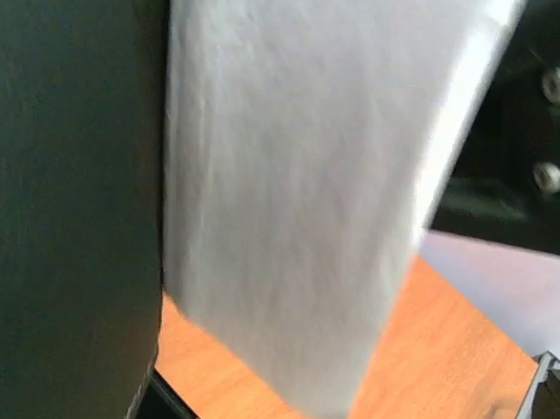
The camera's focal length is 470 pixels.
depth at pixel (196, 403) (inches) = 16.4
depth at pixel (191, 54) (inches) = 3.3
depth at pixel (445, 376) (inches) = 23.5
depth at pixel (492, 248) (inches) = 30.1
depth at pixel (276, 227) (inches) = 3.6
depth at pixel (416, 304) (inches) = 27.4
